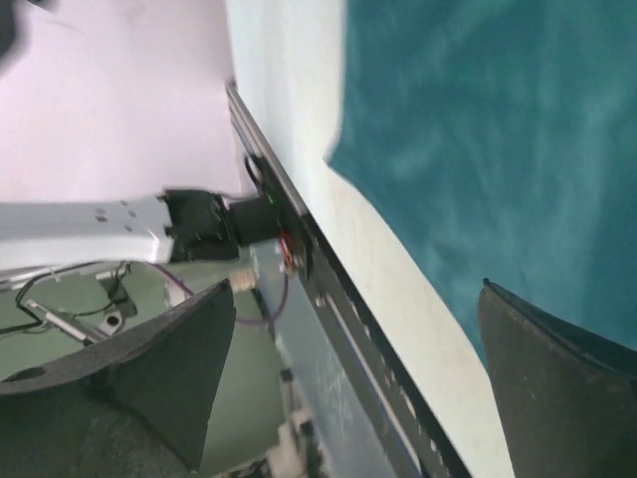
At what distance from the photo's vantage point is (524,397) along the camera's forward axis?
0.335 feet

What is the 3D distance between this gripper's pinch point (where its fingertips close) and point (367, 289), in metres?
0.219

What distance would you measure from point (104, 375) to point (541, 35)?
15.6 centimetres

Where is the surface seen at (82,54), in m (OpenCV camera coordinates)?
(-0.341, -0.269, 0.654)

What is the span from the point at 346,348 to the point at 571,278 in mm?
334

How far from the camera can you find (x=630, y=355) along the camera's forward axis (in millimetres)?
78

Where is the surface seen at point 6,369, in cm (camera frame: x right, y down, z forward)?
(-65.1, 27.5, 96.0)

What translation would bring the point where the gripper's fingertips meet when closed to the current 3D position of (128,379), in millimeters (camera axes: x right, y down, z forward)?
(-48, 9, -66)

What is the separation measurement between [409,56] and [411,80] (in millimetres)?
12

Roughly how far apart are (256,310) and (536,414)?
0.974 meters

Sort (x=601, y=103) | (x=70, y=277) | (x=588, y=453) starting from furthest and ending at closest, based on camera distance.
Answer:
1. (x=70, y=277)
2. (x=601, y=103)
3. (x=588, y=453)

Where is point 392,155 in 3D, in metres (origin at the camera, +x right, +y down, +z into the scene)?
(0.045, -0.050, 0.256)

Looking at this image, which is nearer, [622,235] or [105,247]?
[622,235]

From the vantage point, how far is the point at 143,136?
76.8cm

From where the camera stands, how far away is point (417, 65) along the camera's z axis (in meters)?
0.210

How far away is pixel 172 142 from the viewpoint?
79.4cm

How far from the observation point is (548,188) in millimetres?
150

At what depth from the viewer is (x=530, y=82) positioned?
0.146 meters

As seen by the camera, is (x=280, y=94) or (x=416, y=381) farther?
(x=280, y=94)

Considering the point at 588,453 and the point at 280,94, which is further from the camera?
the point at 280,94

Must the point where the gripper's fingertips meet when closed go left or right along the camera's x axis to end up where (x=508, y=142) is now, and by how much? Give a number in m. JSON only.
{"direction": "right", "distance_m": 0.063}

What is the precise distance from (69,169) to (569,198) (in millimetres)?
804

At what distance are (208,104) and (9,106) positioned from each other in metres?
0.281

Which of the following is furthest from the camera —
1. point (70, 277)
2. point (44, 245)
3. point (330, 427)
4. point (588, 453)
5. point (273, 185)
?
point (70, 277)

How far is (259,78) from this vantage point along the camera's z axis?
1.726 feet

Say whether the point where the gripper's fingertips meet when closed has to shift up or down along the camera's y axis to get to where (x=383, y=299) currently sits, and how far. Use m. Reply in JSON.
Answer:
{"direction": "down", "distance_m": 0.031}

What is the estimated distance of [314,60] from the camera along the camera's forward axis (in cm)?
34.6
